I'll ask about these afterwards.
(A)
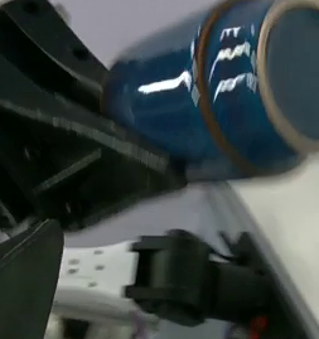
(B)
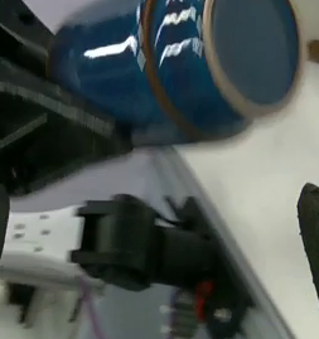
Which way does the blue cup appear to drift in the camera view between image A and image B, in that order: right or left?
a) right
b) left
b)
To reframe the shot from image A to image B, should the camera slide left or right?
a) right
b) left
a)
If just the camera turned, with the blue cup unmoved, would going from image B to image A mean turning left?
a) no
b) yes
b)
